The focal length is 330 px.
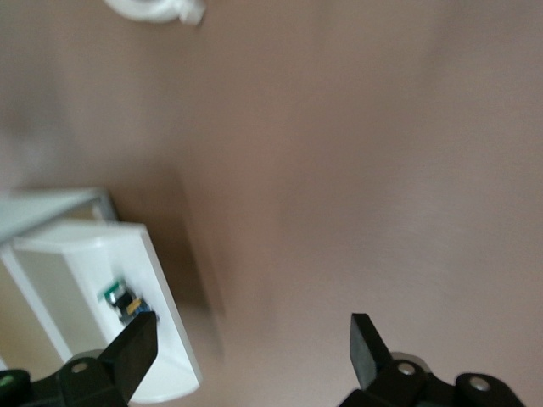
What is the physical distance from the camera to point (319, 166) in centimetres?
33.1

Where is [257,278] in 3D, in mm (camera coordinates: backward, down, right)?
(-440, 95, -22)

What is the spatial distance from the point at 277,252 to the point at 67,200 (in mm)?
326

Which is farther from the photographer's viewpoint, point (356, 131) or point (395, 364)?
point (356, 131)

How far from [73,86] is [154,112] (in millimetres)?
156

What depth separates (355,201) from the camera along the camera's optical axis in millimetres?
328

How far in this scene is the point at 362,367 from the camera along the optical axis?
12.8 cm

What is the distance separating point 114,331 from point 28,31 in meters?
0.467

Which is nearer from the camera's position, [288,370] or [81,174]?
[288,370]

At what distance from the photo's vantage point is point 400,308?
0.353 metres

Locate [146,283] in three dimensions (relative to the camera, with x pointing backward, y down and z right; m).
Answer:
(-0.424, 0.099, -0.165)

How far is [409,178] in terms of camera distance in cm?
29.4

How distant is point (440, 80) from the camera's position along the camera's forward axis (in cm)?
25.3

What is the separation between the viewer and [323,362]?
446mm

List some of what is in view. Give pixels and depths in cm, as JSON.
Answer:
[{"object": "button", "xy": [122, 300], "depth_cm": 44.6}]

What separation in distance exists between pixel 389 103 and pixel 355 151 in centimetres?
5.2

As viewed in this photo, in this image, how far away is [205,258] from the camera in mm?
474

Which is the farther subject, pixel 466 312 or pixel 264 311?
pixel 264 311
